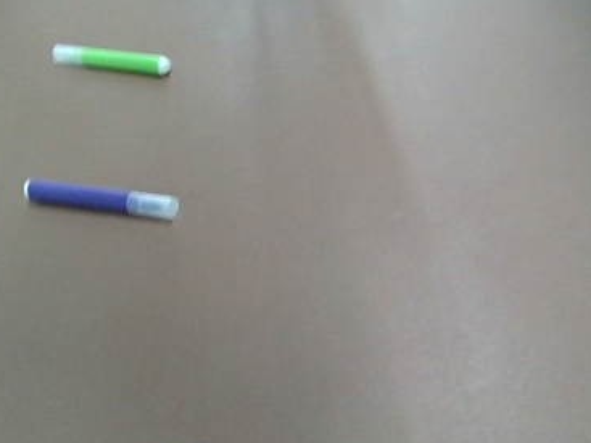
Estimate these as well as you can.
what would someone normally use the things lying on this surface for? they're normally used for drawing, colouring or writing.
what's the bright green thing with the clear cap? it looks like a green marker pen.
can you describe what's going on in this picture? two capped markers, one green and one purple-blue, are lying on a plain brownish surface. they're both over on the left, with the green one further up, and the rest of the surface is empty. the picture is a bit blurry.
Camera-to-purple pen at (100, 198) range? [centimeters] Approx. 49.0 cm.
